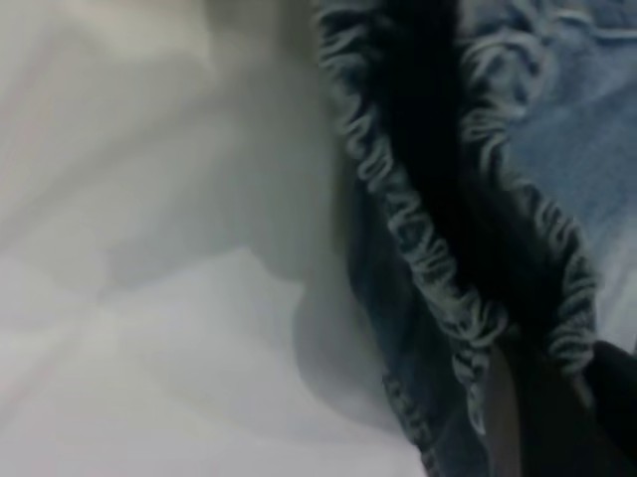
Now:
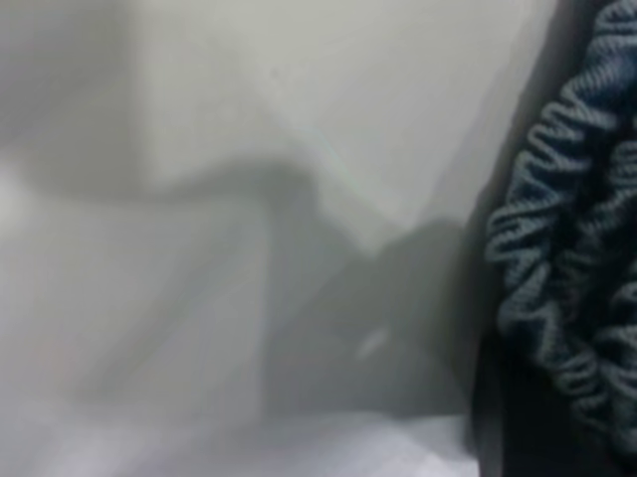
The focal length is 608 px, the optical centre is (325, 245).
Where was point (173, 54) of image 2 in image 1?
out of view
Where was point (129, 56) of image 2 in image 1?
out of view
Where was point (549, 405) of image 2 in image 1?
on the gripper
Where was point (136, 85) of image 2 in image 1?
out of view
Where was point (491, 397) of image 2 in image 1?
on the gripper
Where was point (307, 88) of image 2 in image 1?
out of view
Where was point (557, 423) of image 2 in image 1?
on the gripper
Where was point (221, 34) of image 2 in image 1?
out of view
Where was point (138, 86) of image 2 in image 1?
out of view
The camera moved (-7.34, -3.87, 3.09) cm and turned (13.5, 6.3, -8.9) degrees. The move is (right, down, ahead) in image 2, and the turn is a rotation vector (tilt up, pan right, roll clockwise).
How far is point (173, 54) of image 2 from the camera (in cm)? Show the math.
In image 1: out of view, so can't triangulate
Depth ≈ 8.1 cm
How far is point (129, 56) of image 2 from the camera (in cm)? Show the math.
In image 1: out of view, so can't triangulate
Depth ≈ 7.9 cm
